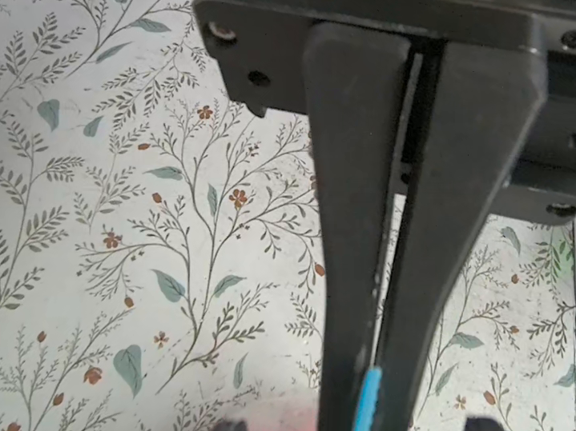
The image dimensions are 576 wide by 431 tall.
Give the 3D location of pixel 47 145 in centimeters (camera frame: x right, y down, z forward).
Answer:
(-20.5, -6.1, 49.6)

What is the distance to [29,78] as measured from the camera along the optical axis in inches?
20.46

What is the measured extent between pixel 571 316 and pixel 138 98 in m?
0.444

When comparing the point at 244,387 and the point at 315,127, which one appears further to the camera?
the point at 244,387

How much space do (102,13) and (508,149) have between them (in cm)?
54.9

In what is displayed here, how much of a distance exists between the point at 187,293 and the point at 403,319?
1.227 feet

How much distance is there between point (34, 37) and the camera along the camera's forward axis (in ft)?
1.767

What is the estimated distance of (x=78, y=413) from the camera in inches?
16.43

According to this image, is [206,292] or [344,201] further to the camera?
[206,292]

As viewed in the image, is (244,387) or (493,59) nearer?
(493,59)

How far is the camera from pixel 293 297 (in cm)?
46.1

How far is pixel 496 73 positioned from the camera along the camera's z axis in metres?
0.091

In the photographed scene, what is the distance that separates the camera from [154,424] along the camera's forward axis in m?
0.418

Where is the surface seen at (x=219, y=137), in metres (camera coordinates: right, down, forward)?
(-0.062, -0.071, 0.515)

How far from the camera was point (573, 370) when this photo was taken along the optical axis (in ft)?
1.502

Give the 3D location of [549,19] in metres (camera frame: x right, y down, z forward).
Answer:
(0.052, -0.037, 0.098)

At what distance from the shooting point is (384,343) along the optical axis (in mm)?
98

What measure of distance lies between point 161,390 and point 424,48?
1.238ft

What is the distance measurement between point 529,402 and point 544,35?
0.419 metres

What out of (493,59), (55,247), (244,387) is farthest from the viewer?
(55,247)

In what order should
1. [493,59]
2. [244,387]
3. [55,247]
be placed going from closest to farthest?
[493,59]
[244,387]
[55,247]

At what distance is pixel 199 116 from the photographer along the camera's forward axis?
1.712 feet

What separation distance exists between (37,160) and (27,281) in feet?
0.329
